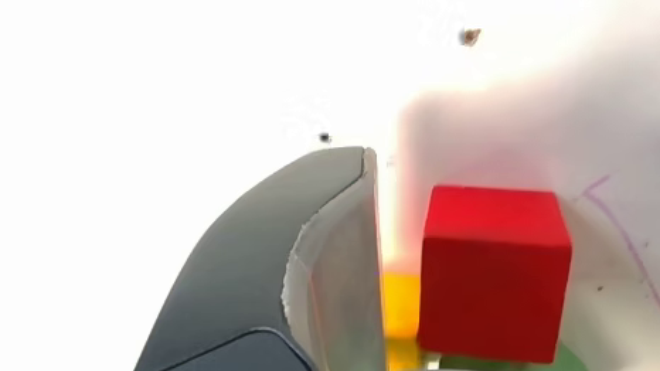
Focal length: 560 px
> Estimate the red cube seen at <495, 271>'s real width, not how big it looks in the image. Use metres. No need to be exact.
0.04
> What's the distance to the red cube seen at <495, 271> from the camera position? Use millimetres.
154
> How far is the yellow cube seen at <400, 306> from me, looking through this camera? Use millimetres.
195
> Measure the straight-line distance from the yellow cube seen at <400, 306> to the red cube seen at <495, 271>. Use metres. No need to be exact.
0.05
